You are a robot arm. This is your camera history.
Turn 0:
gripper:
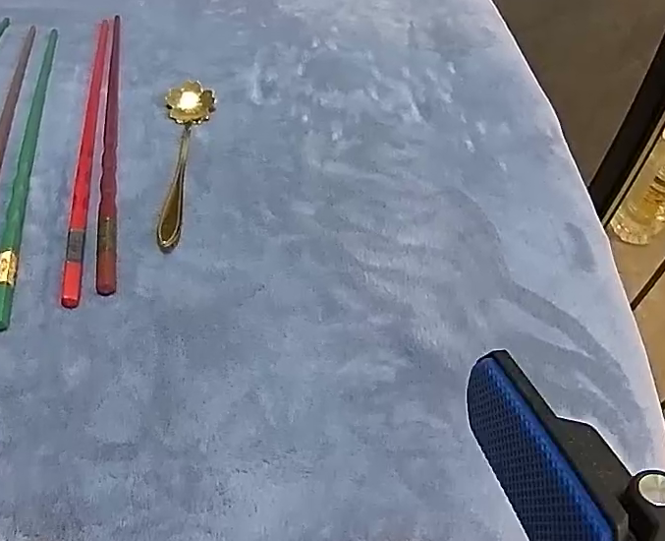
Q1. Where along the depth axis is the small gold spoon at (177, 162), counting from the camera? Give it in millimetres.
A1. 311mm.

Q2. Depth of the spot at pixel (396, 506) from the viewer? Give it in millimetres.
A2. 221mm.

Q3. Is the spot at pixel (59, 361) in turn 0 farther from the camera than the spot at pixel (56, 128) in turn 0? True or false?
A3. False.

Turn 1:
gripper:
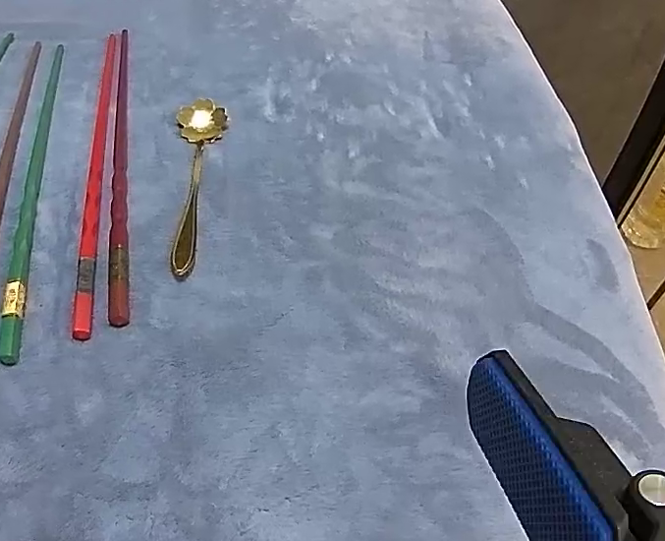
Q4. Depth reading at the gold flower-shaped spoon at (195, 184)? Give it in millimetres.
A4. 304mm.

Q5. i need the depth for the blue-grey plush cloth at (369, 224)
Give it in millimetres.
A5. 308mm.

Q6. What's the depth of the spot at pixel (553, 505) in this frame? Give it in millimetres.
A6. 87mm.

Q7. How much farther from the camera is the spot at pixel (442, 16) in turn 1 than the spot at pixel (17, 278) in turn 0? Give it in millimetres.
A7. 233mm.

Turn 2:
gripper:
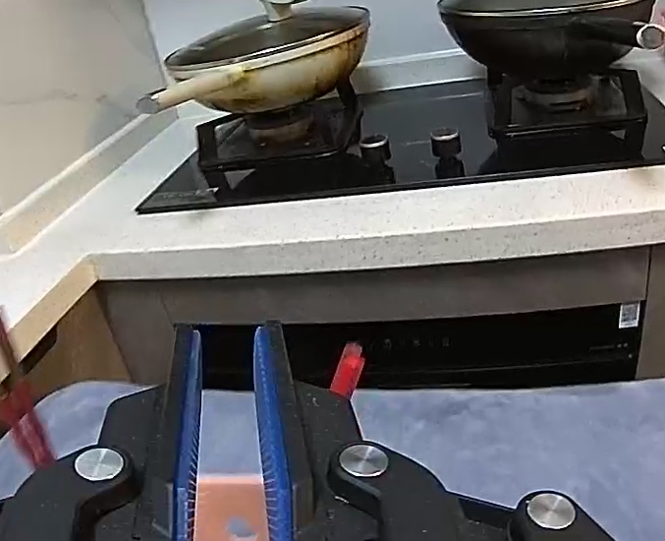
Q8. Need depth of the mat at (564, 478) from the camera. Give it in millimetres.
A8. 406mm.

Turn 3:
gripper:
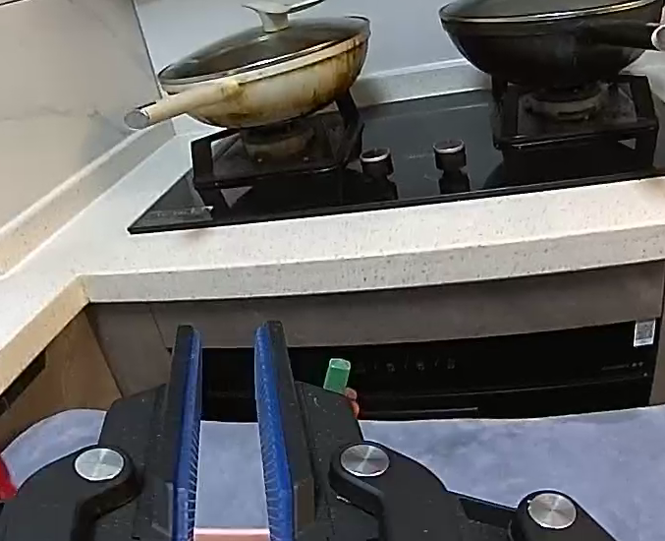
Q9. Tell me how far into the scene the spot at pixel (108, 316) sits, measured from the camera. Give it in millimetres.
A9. 736mm.

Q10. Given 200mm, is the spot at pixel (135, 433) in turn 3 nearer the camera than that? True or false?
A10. True.

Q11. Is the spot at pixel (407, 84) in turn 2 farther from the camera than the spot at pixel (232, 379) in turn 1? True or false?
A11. True.

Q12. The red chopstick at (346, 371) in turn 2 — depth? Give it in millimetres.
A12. 242mm.

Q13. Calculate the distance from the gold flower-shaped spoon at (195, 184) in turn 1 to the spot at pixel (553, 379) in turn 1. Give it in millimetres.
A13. 202mm.

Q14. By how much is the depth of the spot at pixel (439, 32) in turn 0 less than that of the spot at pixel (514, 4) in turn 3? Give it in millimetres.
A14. 206mm.

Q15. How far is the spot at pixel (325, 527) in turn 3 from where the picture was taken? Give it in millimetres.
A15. 74mm.

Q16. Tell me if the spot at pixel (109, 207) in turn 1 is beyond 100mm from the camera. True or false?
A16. True.

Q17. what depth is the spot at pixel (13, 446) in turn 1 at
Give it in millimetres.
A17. 199mm.

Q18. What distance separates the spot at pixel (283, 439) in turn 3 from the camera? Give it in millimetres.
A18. 89mm.

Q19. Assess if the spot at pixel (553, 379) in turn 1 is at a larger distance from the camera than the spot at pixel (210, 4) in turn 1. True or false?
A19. False.

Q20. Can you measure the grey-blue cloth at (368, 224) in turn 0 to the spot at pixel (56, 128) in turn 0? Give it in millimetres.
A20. 180mm.

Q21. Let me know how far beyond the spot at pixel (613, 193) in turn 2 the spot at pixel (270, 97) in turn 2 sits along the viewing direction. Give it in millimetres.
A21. 197mm.

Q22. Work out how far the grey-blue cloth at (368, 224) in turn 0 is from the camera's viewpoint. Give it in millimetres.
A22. 310mm.

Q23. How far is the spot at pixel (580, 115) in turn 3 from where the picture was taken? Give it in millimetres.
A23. 765mm.

